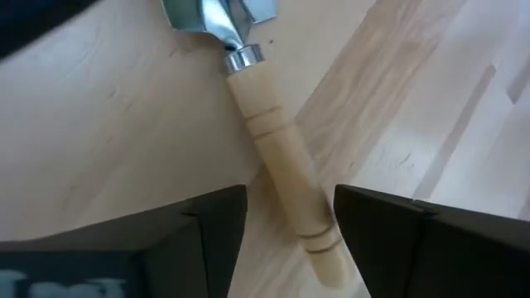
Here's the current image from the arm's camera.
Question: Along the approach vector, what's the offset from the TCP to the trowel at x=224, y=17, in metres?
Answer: 0.005 metres

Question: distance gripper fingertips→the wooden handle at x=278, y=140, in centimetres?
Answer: 2.5 centimetres

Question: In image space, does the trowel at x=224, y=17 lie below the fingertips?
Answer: No

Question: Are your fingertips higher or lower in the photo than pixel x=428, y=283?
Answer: Higher

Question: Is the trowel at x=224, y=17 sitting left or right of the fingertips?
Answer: Left

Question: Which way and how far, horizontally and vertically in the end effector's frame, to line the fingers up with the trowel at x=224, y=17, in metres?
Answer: 0.025 metres to the left, 0.067 metres up

